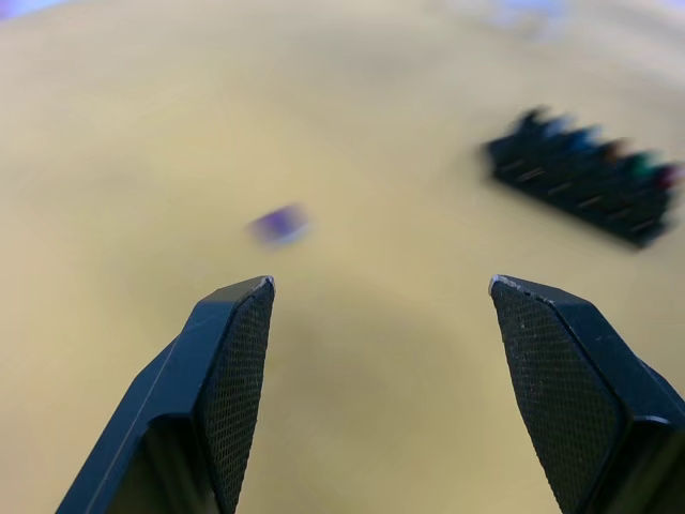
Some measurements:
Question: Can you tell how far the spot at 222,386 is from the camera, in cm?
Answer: roughly 6 cm

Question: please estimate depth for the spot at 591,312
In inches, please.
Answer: roughly 3 in

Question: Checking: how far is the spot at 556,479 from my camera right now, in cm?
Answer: roughly 7 cm

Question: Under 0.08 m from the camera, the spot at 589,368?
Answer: yep

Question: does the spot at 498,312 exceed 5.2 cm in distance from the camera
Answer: yep

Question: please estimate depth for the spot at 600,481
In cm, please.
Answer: roughly 6 cm

